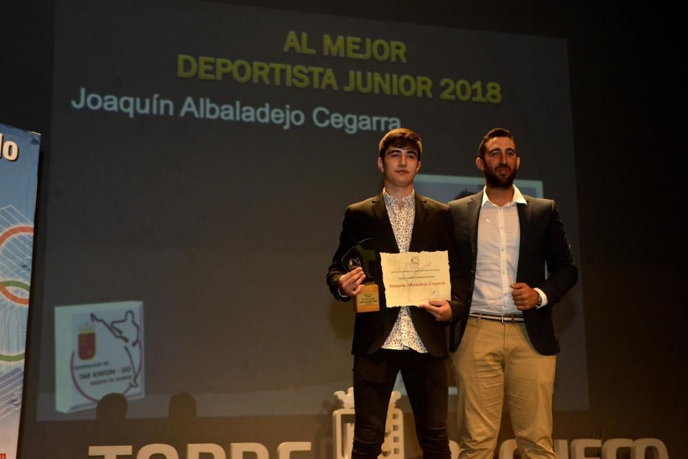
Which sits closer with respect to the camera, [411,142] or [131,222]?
[411,142]

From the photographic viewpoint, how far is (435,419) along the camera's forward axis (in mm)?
2451

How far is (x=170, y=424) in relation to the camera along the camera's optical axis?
366cm

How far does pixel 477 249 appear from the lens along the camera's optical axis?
110 inches

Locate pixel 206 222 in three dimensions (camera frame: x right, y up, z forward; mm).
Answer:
(-742, 37, 3818)

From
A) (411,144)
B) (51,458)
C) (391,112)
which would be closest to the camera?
(411,144)

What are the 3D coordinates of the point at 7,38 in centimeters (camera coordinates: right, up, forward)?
(-175, 100, 370)

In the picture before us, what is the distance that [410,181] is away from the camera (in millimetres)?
2613

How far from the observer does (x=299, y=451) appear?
12.6ft

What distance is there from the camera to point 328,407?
3.88m

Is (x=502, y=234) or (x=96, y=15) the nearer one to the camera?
(x=502, y=234)

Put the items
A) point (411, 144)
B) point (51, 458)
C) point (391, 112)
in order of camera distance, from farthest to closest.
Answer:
1. point (391, 112)
2. point (51, 458)
3. point (411, 144)

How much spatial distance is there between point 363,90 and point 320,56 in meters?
0.31

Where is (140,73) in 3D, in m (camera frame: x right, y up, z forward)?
(-1.10, 0.84, 3.84)

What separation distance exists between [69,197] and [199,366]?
3.61 feet

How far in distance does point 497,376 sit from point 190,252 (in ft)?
5.94

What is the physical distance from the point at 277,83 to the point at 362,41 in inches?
23.3

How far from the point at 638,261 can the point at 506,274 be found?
212 cm

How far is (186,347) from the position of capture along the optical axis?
371 centimetres

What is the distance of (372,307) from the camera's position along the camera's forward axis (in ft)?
7.84

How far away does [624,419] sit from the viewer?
4.29m

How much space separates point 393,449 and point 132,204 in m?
1.84

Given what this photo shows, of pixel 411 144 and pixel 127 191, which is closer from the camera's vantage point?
pixel 411 144
